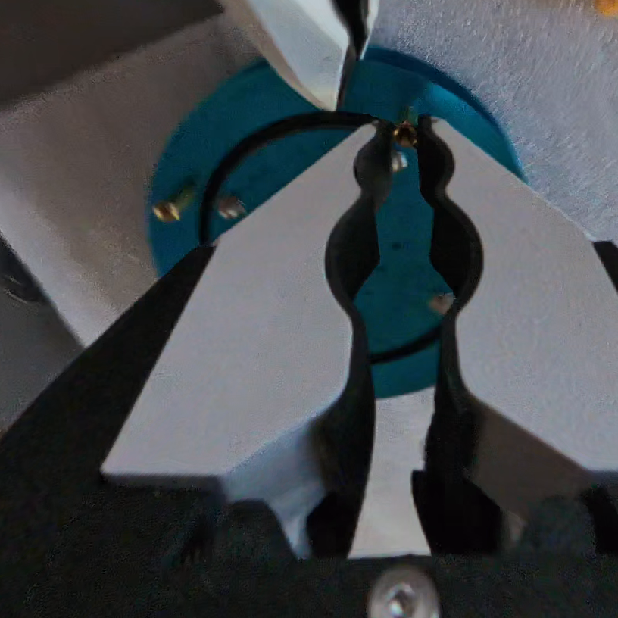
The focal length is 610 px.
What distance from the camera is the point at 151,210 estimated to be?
7.66 inches

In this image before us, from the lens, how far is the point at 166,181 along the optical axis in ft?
0.617

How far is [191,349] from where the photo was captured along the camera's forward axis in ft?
0.278

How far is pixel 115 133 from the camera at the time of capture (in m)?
0.209

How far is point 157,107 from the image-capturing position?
0.201 m

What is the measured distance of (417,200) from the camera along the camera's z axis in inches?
6.90

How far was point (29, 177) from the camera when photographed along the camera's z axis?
0.737 ft

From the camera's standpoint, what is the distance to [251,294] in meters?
0.091

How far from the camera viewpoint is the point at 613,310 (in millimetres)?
79
